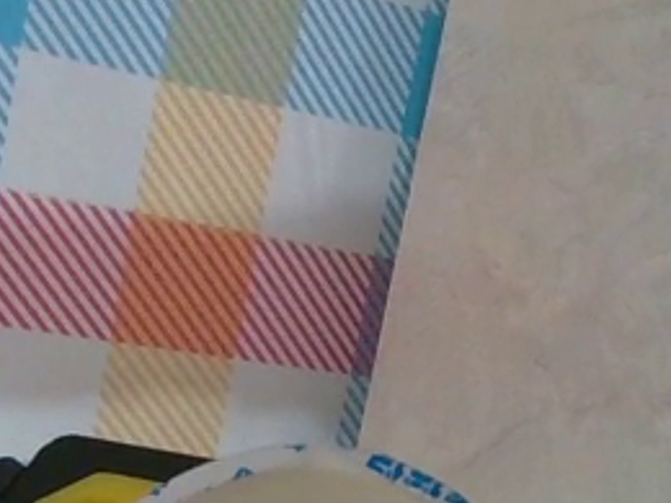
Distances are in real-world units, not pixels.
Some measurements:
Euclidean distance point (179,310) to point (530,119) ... 28.1 centimetres
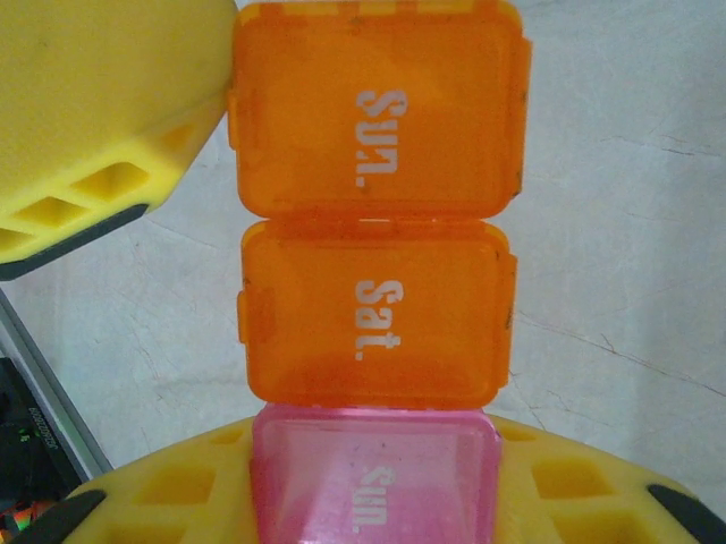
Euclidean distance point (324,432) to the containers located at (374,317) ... 1.9 centimetres
